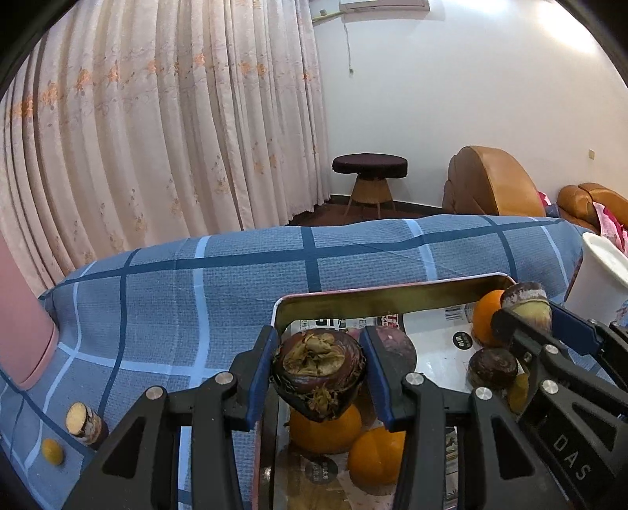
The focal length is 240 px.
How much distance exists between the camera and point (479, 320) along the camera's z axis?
0.511 feet

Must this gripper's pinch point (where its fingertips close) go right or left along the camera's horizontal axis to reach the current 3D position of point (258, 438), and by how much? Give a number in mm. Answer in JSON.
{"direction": "left", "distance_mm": 27}

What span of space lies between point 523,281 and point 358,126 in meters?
2.33

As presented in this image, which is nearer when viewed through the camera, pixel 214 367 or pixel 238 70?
pixel 214 367

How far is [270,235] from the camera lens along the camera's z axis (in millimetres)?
223

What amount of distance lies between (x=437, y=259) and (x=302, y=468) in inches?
7.87

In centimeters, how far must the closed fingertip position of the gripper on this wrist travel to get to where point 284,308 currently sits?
4.9

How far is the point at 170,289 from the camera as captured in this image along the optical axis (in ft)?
0.67

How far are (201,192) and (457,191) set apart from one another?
63.45 inches

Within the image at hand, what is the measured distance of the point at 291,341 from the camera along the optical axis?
105 millimetres

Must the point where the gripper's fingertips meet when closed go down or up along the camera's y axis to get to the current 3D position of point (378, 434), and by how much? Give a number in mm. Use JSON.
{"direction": "down", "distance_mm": 49}

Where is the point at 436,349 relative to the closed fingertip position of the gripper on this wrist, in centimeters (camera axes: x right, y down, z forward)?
(9.6, 2.8, 3.8)

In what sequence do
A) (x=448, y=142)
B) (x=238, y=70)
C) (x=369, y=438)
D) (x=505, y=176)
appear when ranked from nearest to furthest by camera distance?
(x=369, y=438)
(x=505, y=176)
(x=238, y=70)
(x=448, y=142)

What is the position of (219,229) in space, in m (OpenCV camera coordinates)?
(-0.551, -0.232, 1.287)

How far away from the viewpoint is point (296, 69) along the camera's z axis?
1.47 metres

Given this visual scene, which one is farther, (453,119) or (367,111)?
(367,111)

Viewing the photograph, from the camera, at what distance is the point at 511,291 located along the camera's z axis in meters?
0.11

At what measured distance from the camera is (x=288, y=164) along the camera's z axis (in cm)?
178.1

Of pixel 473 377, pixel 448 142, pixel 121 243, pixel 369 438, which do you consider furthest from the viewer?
pixel 448 142

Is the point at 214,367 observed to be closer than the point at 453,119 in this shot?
Yes

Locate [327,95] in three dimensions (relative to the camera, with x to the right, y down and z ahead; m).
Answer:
(0.116, -1.714, 1.921)

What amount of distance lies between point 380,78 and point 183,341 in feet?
8.05

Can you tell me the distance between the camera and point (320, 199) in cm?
232.5

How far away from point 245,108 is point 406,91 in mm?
1495

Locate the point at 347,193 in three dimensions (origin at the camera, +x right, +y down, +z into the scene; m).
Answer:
(0.326, -0.809, 2.433)

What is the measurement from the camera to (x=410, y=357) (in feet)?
0.41

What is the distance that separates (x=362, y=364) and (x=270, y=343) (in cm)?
4.2
